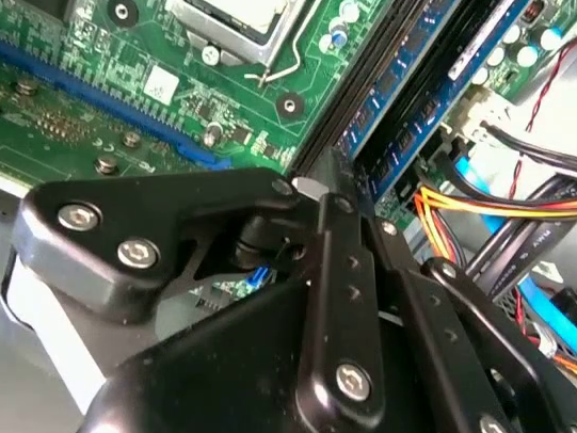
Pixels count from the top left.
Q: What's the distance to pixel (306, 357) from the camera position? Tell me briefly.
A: Estimated at 0.071 m.
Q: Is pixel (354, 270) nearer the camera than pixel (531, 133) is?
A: Yes
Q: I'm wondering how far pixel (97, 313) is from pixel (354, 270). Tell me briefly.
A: Around 0.052 m.
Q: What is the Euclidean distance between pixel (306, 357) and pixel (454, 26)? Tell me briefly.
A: That's roughly 0.138 m.
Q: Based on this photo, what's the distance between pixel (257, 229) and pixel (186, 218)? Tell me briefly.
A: About 0.025 m apart.
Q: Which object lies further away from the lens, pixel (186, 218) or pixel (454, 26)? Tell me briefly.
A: That would be pixel (454, 26).
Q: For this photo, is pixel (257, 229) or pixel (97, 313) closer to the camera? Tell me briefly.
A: Pixel (97, 313) sits closer.
